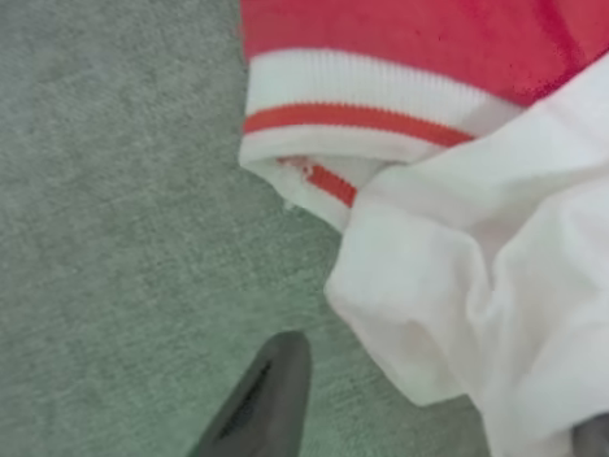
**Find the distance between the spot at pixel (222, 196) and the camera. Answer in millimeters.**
151

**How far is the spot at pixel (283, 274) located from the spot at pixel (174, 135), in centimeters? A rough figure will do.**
4

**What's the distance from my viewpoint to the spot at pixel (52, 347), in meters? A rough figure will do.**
0.16

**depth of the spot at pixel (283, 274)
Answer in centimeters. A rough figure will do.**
15

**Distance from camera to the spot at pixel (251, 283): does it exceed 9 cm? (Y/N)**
Y

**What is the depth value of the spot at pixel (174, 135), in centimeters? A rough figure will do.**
15

